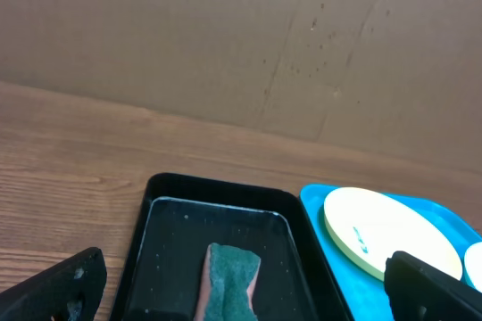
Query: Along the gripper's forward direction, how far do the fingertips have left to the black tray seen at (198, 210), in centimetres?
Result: 21.6 cm along the approach axis.
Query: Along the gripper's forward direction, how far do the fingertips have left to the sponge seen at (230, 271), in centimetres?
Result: 12.1 cm along the approach axis.
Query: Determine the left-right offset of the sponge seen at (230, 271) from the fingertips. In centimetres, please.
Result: From here, 1.4 cm to the left.
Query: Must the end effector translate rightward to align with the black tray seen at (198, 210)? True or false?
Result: false
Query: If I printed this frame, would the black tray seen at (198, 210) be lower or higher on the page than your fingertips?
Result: In the frame, the black tray seen at (198, 210) appears higher than the fingertips.
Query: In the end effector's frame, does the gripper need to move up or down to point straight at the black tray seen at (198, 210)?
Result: It's down.
